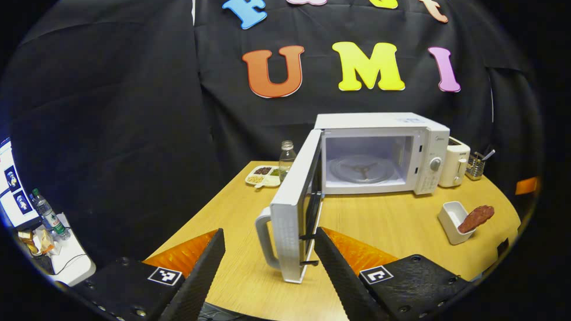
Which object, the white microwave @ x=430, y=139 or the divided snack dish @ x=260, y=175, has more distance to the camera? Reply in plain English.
Comparing the white microwave @ x=430, y=139 with the divided snack dish @ x=260, y=175, the object at greater depth is the divided snack dish.
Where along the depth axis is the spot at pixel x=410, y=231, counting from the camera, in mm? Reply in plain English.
The distance from the camera to the spot at pixel x=410, y=231 is 348 millimetres.
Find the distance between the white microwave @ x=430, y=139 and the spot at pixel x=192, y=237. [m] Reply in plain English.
In the real scene, the white microwave @ x=430, y=139 and the spot at pixel x=192, y=237 are separated by 0.670 metres, point to point.
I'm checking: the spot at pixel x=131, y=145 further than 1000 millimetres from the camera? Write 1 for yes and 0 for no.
0
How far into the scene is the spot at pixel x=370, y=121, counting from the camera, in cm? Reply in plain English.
From the lens, the spot at pixel x=370, y=121 is about 48.1 centimetres away.
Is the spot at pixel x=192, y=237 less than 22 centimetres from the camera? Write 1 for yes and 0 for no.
0
